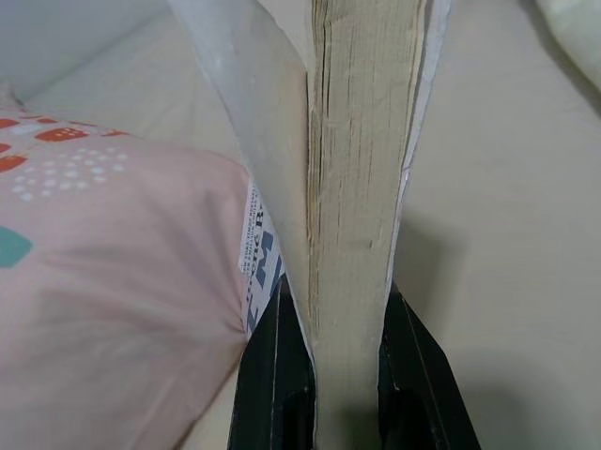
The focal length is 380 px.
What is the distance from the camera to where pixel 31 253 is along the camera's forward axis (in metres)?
0.183

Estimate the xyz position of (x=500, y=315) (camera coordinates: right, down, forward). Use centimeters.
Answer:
(10.0, 4.7, 18.7)

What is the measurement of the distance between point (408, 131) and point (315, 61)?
0.80 inches

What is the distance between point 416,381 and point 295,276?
0.090 ft

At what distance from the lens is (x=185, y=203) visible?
217 millimetres

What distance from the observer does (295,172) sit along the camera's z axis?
0.069 m

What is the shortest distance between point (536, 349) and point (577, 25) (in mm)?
217

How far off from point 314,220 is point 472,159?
0.209m

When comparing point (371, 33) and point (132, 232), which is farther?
point (132, 232)

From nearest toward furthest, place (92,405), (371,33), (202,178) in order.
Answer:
(371,33), (92,405), (202,178)

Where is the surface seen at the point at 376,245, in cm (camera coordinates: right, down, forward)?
(1.4, 0.4, 6.8)

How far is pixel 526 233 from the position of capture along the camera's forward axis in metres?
0.203

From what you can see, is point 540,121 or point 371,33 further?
point 540,121

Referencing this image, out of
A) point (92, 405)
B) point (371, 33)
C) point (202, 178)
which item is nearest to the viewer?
point (371, 33)

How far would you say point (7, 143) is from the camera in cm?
26.9

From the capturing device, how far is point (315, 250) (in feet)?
0.224

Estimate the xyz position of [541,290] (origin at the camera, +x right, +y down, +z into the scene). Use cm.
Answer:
(11.9, 3.4, 18.5)

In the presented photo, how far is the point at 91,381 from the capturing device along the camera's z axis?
6.79 inches

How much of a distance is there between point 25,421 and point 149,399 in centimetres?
5.0

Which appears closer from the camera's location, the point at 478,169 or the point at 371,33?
the point at 371,33

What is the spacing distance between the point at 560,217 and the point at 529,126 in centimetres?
7.0

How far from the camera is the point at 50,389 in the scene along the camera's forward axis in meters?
0.168

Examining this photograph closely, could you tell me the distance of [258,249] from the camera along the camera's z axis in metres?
0.171
